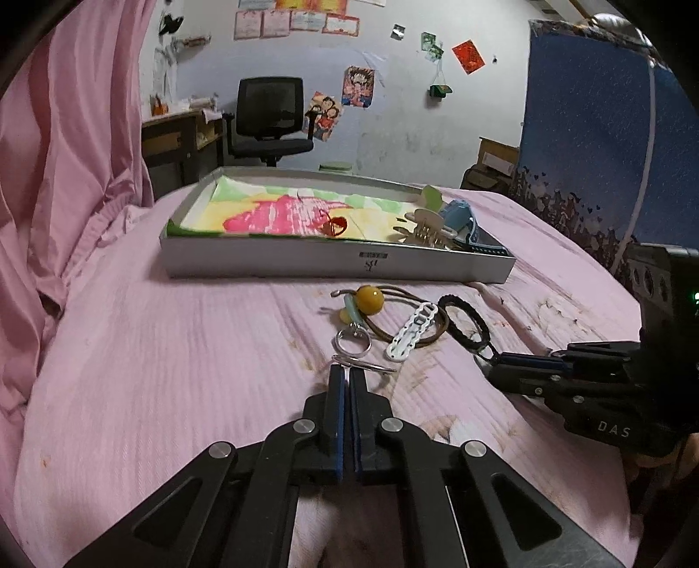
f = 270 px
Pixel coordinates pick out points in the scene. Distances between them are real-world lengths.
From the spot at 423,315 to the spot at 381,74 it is 234.6 cm.
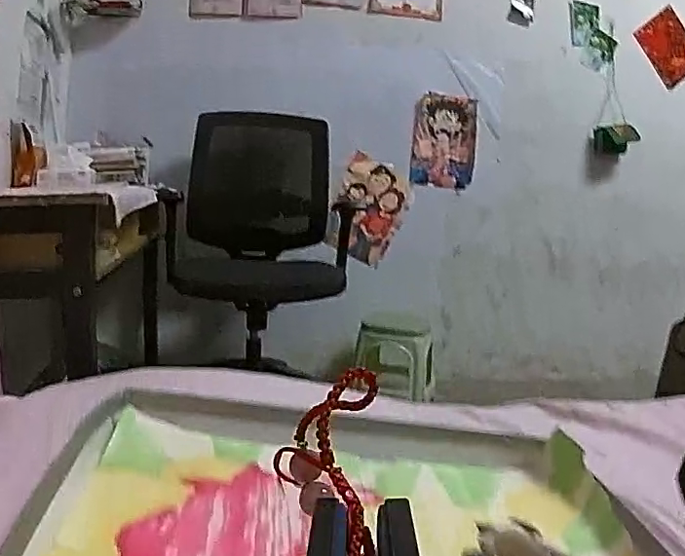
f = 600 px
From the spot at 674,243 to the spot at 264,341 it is 189.9 cm.
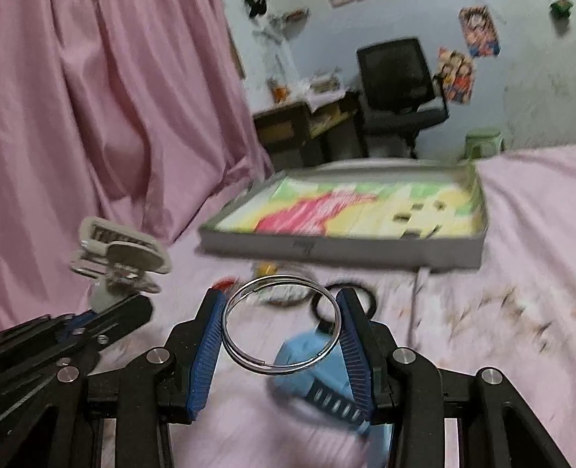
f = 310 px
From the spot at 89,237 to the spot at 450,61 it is 226.5 cm.
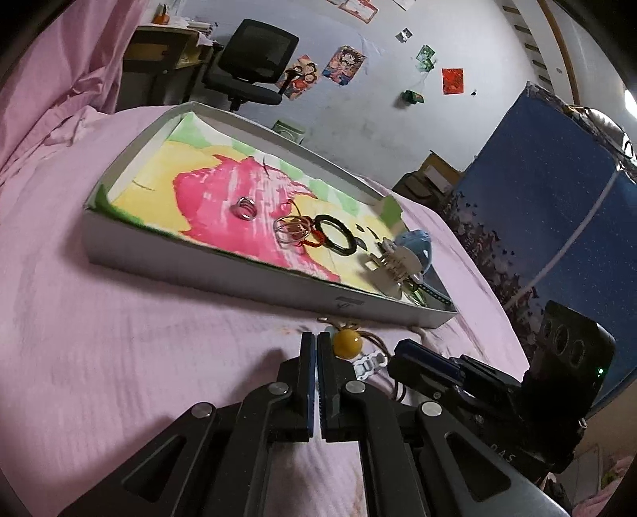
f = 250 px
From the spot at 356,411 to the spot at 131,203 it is 16.9 cm.
